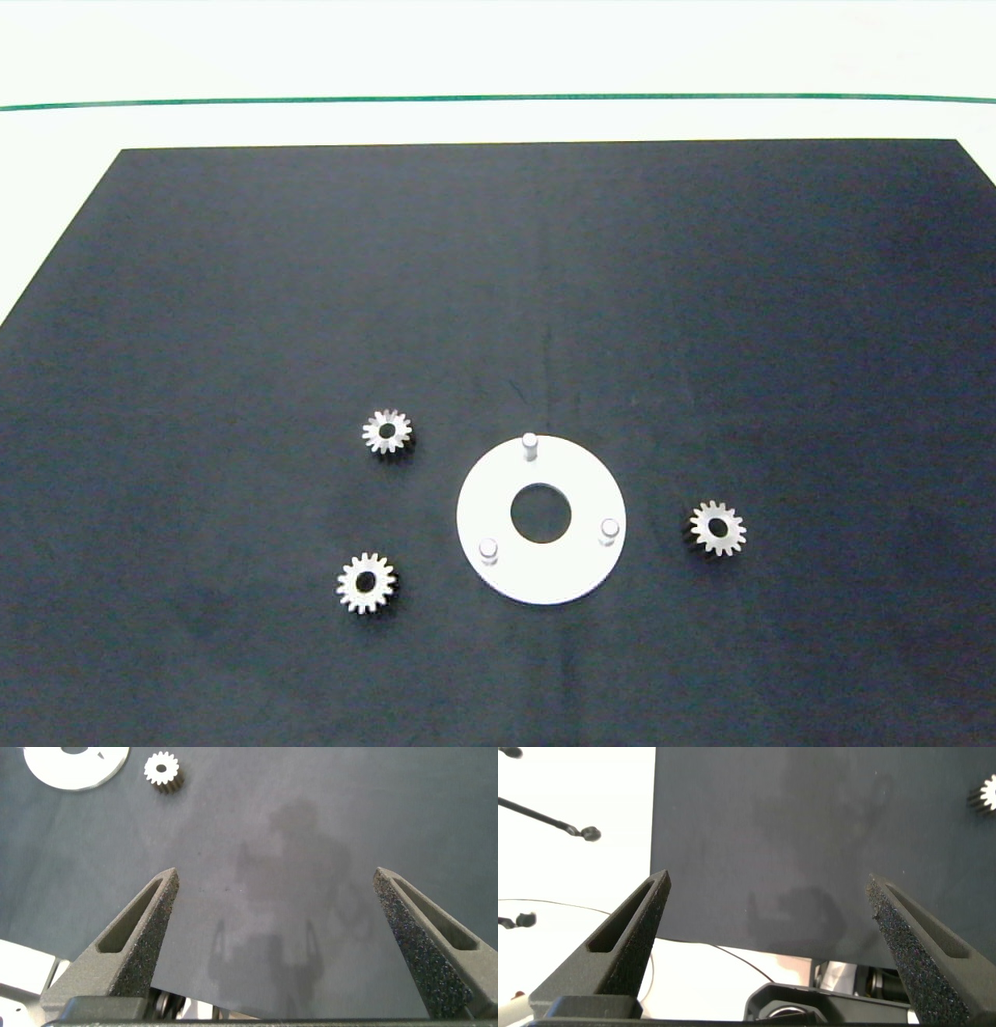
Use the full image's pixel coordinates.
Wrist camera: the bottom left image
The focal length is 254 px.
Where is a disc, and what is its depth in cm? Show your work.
Position in the image: (78, 775)
Edge pixels: (30, 769), (119, 769)
Apparent size = 119 − 30 = 89 px
Physical size ≈ 11.3 cm
Depth = focal length × physical size / apparent size = 254 × 11.3 / 89 = 32.2 cm
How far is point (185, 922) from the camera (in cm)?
30.4
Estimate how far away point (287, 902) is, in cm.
30.5
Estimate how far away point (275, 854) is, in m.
0.314
